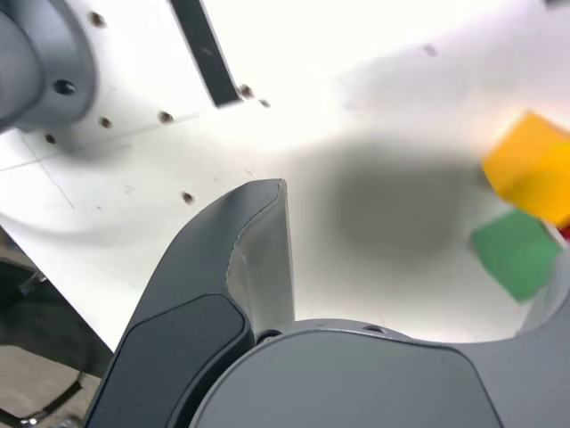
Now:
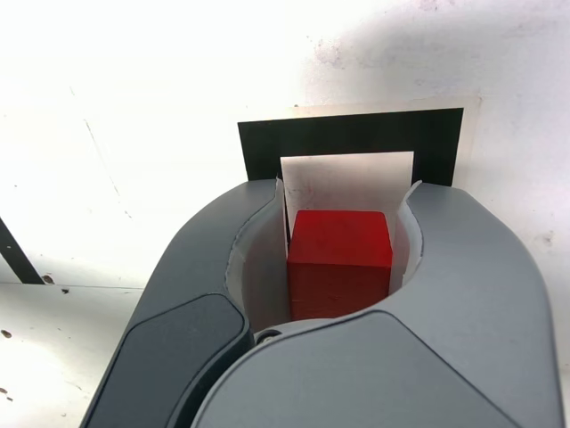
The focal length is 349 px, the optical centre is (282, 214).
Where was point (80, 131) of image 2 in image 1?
out of view
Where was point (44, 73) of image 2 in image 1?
out of view
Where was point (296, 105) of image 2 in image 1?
out of view
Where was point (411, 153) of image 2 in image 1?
out of view
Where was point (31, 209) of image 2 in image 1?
out of view
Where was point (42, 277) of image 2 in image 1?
[239, 90]
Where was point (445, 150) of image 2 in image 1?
out of view
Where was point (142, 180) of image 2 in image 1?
out of view
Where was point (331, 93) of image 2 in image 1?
out of view
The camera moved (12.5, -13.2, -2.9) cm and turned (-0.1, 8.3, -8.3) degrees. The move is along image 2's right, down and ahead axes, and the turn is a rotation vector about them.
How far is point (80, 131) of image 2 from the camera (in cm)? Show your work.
Match in image 1: out of view, so can't triangulate
Depth by eye ~ 17.8 cm
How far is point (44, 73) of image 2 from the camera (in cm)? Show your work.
Match in image 1: out of view, so can't triangulate
Depth by eye ~ 16.4 cm
